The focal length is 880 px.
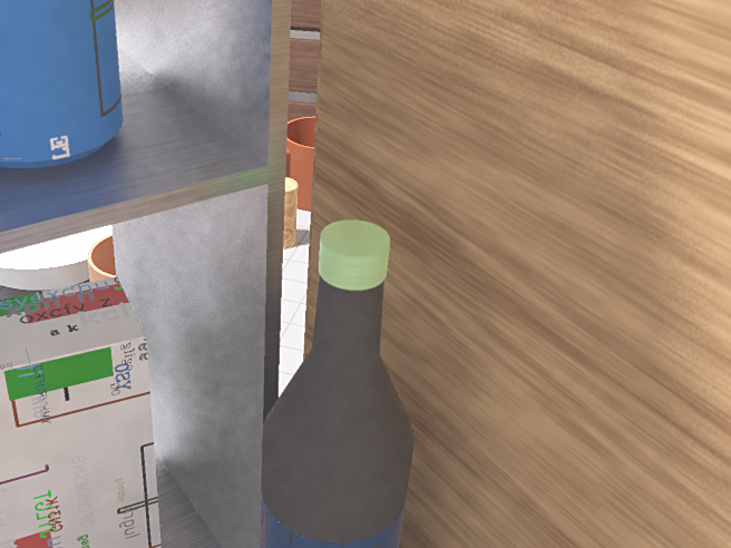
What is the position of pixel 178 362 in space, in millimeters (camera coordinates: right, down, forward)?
(-119, 56, 561)

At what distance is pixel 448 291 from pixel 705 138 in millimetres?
170

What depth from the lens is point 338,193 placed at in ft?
1.654

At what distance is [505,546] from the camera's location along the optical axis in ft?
1.565

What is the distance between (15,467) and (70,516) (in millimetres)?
54

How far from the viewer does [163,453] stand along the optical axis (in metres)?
0.645

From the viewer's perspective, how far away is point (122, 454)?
1.600 feet

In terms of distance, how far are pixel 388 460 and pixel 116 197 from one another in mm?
174

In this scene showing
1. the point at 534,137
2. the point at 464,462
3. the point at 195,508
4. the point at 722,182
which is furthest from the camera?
the point at 195,508

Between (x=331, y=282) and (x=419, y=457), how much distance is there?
0.181m

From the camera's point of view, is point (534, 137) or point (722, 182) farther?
point (534, 137)

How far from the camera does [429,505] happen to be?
0.525 metres

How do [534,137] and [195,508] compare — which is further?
[195,508]

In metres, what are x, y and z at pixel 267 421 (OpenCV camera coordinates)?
(-0.048, 0.073, 0.437)

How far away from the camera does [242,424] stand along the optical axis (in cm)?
50.3

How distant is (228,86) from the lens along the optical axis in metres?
0.400

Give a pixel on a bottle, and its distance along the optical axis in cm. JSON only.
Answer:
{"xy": [338, 437], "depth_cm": 40.6}

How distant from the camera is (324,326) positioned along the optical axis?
39.2cm
